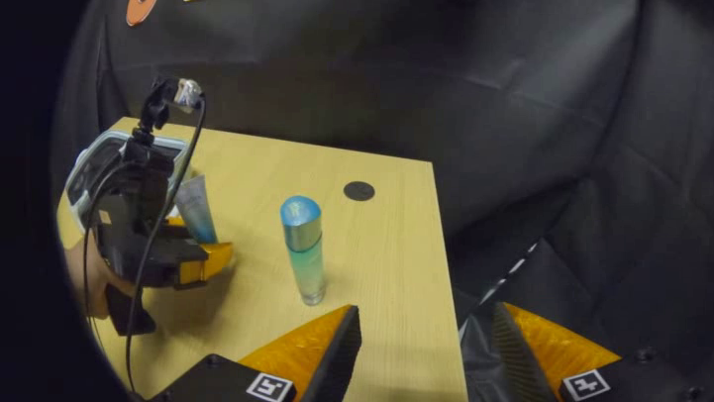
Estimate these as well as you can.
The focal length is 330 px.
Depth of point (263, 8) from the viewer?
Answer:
572 millimeters.
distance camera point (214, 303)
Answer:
384 millimeters.
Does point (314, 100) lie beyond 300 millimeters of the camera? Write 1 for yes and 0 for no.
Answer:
1
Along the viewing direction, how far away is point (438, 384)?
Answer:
319 millimeters.
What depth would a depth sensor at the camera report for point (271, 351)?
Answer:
108 millimeters.
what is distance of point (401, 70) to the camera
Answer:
633 millimeters.
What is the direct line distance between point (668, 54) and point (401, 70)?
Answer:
615 millimeters.
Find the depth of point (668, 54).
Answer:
379 millimeters.
